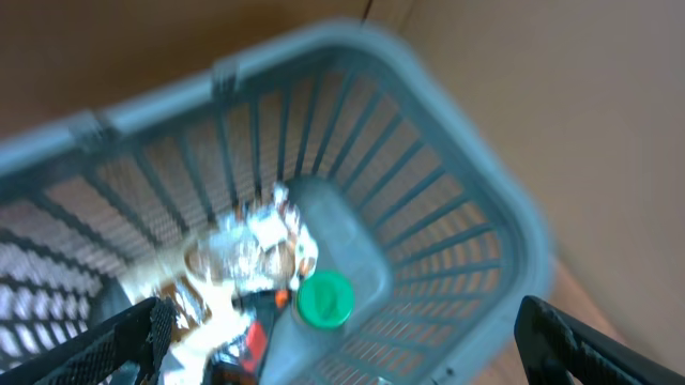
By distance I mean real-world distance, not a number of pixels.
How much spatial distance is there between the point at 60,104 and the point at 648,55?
0.699 m

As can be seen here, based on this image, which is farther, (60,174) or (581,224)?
(581,224)

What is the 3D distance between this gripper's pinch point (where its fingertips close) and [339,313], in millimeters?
315

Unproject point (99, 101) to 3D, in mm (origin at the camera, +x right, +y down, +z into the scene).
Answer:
(-306, -115, 430)

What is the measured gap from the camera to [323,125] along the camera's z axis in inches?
17.37

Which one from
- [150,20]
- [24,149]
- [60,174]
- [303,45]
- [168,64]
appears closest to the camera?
[24,149]

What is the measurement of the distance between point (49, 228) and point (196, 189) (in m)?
0.134

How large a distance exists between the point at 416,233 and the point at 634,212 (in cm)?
35.5

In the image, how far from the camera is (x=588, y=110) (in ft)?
1.623

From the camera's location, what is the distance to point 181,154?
0.322m

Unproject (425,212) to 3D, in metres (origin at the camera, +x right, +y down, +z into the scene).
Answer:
(0.094, 0.022, 0.399)

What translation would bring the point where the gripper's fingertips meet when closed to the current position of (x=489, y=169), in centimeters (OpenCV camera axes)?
(13.1, -5.5, 21.4)

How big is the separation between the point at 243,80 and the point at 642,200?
56.5 cm

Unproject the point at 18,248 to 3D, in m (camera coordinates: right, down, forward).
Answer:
(-0.264, 0.045, 0.280)

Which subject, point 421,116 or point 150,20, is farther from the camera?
point 150,20

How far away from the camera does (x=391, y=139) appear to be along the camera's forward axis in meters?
0.393

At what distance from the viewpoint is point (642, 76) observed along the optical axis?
1.397 ft

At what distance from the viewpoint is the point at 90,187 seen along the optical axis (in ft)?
0.923

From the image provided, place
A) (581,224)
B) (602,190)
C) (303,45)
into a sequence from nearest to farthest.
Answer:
(303,45), (602,190), (581,224)

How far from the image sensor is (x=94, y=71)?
39.4 centimetres

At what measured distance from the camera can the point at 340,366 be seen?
0.373m

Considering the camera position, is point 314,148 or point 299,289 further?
point 314,148

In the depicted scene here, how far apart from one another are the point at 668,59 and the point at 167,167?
564 millimetres

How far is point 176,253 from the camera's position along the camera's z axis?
0.437 m

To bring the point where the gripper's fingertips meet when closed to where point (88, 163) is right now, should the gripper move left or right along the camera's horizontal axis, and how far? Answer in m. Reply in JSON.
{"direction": "left", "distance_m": 0.192}

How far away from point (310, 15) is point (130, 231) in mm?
395

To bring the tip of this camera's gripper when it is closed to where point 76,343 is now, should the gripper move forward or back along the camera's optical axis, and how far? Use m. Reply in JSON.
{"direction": "back", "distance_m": 0.028}
